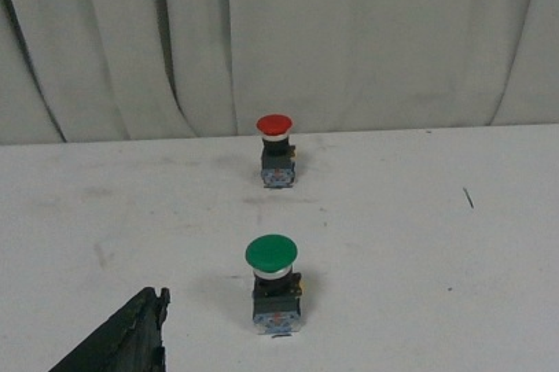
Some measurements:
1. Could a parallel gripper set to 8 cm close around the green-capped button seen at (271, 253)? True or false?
true
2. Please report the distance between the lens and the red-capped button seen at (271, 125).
~57.3 cm
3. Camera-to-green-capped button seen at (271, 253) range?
~40.1 cm
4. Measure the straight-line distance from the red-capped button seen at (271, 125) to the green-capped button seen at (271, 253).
~20.3 cm
